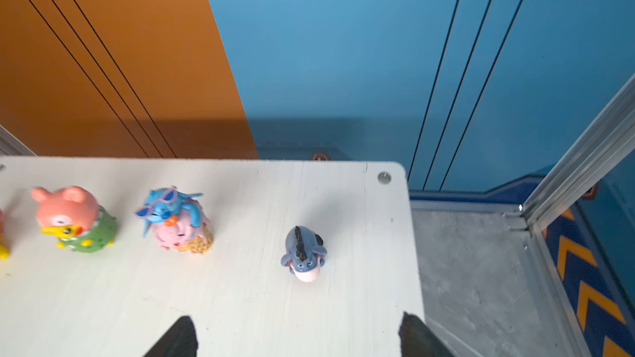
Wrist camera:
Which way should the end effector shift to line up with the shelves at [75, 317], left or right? Left
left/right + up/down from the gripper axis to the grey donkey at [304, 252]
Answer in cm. 0.3 centimetres to the right; 4.9 centimetres down
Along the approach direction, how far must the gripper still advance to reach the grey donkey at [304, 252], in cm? 9.1 centimetres
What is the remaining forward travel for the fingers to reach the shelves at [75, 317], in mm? 94 millimetres
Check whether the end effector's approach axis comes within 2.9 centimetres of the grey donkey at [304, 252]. No
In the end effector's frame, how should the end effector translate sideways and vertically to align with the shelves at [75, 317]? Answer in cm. 18.3 centimetres to the left; 11.8 centimetres down
